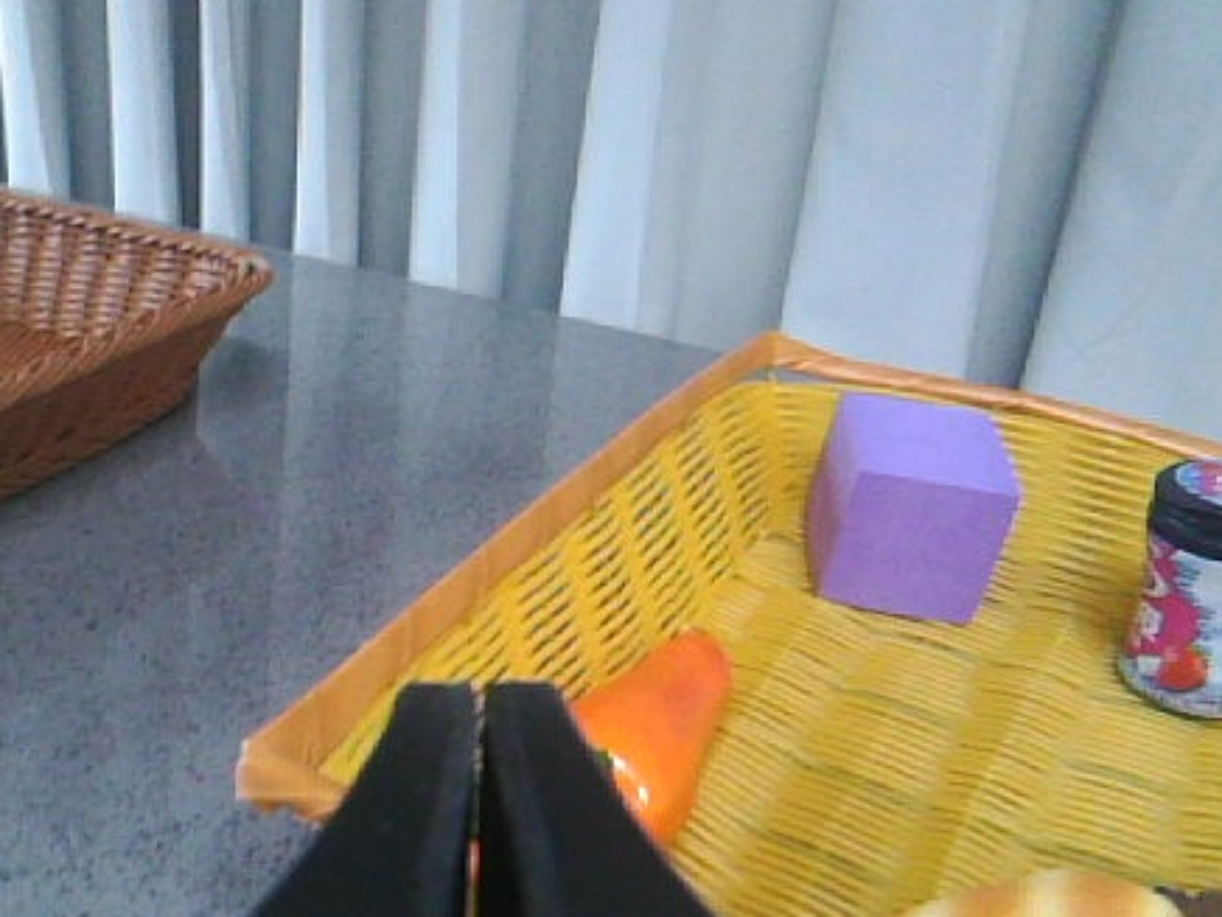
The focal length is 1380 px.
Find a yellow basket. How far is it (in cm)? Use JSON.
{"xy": [901, 761], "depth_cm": 43.7}
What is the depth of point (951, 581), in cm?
50.5
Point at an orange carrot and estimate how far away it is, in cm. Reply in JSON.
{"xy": [651, 713], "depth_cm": 38.4}
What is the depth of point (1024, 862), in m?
0.399
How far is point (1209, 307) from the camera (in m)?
0.678
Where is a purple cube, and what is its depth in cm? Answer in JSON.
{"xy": [915, 500], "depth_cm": 49.1}
